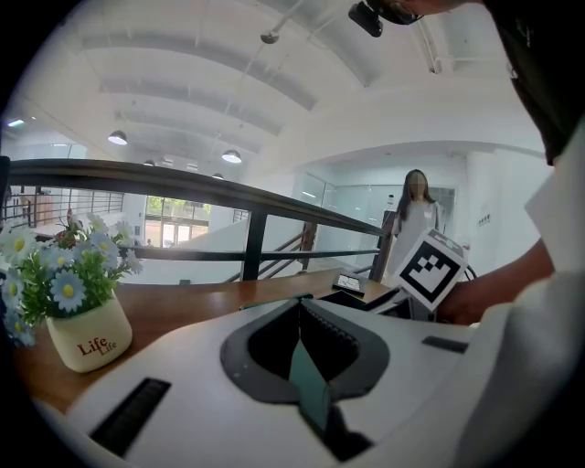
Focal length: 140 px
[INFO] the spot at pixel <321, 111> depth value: 245.1 centimeters
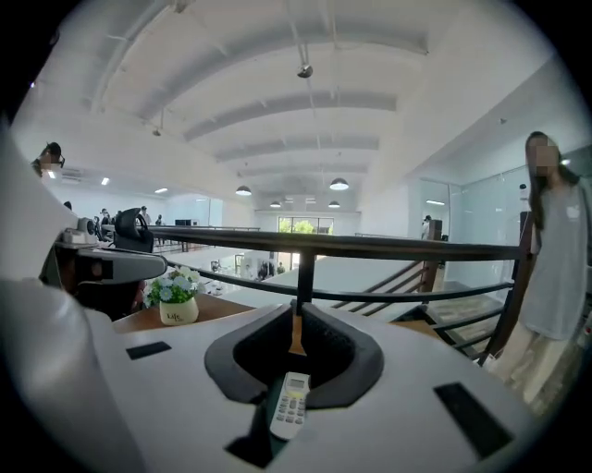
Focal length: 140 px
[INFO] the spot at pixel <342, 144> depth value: 358.6 centimeters
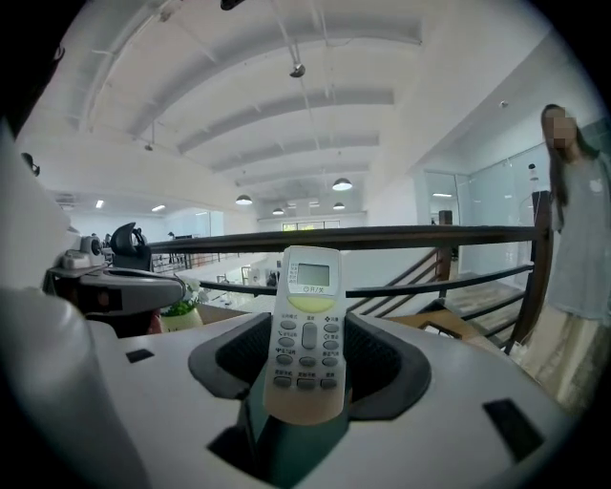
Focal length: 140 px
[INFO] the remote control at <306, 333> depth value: 10.9 centimeters
